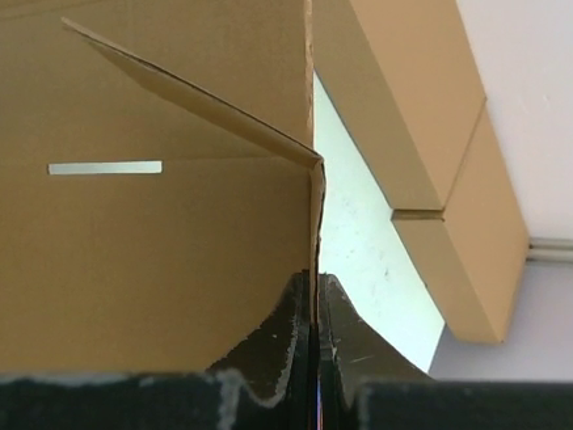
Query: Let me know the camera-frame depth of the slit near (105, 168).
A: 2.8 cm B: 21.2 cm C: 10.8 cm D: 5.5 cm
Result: B
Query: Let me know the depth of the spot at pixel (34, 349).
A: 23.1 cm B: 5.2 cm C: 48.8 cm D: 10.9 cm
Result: A
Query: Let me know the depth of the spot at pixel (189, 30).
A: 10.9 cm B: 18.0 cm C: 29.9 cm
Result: B
